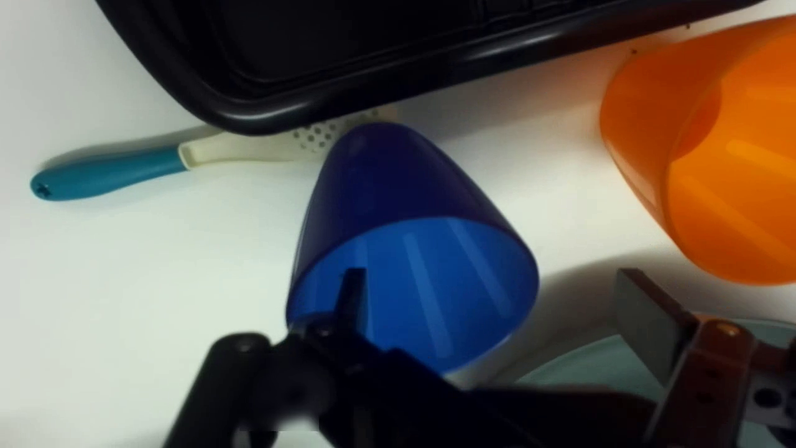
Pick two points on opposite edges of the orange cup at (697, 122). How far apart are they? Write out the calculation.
Real span ≈ 7.1 cm
Endpoints: (697, 37), (697, 265)
Span in the image = 265 - 37 = 228 px
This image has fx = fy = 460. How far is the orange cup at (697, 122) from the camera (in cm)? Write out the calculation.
Depth = focal length · real span / span in the image = 460 · 7.1 / 228 = 14.3 cm
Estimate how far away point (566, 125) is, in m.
0.197
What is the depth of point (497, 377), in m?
0.249
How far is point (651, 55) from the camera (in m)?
0.165
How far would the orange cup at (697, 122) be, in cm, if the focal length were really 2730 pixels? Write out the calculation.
Depth = focal length · real span / span in the image = 2730 · 7.1 / 228 = 85.0 cm
